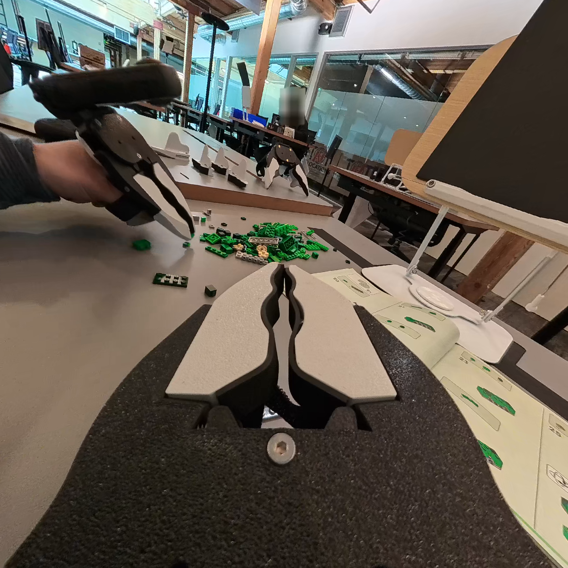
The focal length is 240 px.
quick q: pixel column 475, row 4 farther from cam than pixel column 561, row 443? yes
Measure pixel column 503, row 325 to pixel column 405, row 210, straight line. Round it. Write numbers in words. one hundred forty-one centimetres
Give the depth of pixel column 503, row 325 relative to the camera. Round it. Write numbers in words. forty-three centimetres
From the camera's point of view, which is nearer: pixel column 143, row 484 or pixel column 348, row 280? pixel column 143, row 484
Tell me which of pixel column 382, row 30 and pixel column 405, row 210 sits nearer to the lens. pixel column 405, row 210
